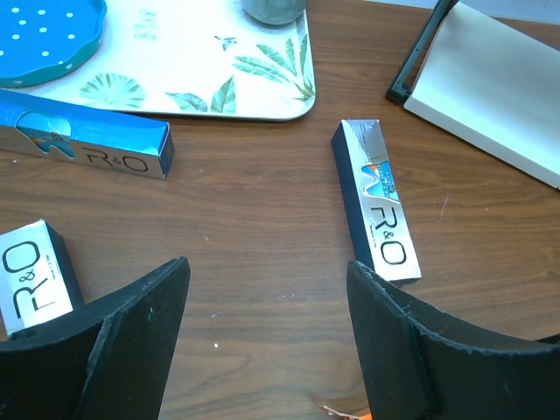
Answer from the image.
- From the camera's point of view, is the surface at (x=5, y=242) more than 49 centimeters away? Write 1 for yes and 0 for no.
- 0
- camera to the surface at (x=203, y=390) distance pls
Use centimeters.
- 29.4 centimeters.
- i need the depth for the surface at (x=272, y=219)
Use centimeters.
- 36.8 centimeters.
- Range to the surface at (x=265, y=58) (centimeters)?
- 45.1 centimeters.
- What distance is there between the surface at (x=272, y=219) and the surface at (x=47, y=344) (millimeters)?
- 309 millimeters.
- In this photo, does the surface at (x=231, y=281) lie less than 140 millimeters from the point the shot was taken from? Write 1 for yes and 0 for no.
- 0
